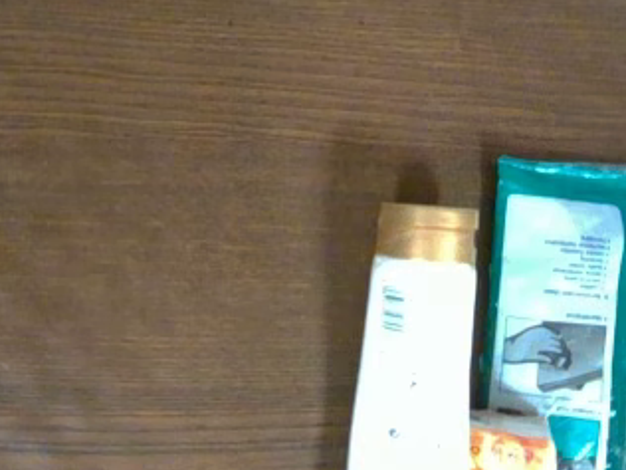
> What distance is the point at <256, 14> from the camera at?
~12.9in
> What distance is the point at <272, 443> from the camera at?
~13.5in
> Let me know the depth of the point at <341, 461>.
~13.7in
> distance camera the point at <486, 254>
~13.6in
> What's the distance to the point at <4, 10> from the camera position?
~12.5in
